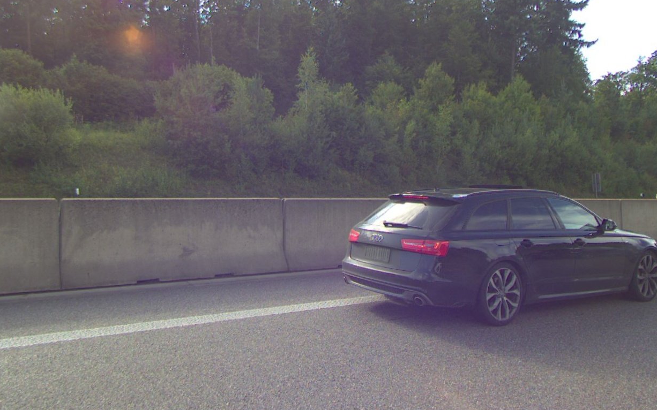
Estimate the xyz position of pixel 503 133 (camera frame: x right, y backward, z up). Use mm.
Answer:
(15207, -47759, 6050)

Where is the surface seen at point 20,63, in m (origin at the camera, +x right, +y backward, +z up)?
(-21.07, -33.92, 9.28)

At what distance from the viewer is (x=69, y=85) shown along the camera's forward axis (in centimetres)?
3446

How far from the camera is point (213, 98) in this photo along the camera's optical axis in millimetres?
33769

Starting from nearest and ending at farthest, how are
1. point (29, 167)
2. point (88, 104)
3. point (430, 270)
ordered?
point (430, 270) → point (29, 167) → point (88, 104)

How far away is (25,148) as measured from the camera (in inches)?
977

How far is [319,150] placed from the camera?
36.6 m

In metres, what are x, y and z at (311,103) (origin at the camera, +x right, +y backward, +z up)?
(-1.23, -36.00, 6.72)

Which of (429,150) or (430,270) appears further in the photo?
(429,150)

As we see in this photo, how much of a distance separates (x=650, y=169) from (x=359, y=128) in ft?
147

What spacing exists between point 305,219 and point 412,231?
146 inches

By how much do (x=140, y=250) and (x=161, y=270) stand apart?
40 cm

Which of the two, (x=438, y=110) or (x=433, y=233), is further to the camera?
(x=438, y=110)

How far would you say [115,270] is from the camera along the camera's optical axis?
23.3ft

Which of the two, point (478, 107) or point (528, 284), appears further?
point (478, 107)

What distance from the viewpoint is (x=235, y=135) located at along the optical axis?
109 ft

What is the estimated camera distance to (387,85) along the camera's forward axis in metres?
51.5

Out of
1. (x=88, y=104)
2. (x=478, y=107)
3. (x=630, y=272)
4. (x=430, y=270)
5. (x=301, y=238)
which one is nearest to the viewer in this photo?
(x=430, y=270)

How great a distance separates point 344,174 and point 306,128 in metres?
4.18

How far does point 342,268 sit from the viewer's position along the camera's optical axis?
5974mm

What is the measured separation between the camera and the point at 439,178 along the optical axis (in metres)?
41.8

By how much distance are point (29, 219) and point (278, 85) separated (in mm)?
53851

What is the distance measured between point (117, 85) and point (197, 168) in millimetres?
11974
